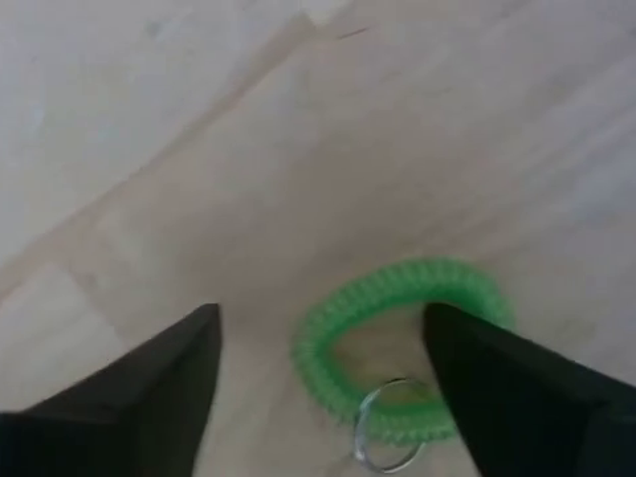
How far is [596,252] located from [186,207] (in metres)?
0.098

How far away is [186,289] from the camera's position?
0.357ft

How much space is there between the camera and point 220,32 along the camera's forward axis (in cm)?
9.8

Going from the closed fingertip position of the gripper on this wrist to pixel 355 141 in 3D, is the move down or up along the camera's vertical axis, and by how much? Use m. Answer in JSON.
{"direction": "up", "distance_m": 0.043}

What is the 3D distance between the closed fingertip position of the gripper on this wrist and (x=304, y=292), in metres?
0.008

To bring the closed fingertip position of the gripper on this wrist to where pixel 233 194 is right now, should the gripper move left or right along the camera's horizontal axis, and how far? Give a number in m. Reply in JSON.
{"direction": "left", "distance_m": 0.021}

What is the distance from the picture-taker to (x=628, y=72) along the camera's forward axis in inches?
3.86

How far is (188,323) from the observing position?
9.0cm

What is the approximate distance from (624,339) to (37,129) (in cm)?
15.3

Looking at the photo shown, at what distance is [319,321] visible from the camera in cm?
10.8

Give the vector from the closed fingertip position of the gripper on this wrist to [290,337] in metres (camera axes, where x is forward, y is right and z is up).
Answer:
(0.000, -0.008, -0.005)

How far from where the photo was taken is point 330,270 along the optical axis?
0.351ft

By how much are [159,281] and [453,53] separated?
0.293 feet

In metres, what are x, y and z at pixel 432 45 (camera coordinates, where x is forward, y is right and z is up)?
(0.098, 0.025, 0.043)

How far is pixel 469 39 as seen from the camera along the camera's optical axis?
3.84 inches

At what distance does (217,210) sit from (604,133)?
0.090m

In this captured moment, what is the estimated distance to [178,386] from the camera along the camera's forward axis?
7.3cm

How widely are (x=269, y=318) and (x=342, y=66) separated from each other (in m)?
0.063

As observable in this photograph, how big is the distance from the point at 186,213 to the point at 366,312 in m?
0.051

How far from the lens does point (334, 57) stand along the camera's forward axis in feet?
0.324

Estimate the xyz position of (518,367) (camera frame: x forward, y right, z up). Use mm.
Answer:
(73, 33, -21)

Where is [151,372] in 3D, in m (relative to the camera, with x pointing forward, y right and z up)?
(0.067, -0.027, -0.022)
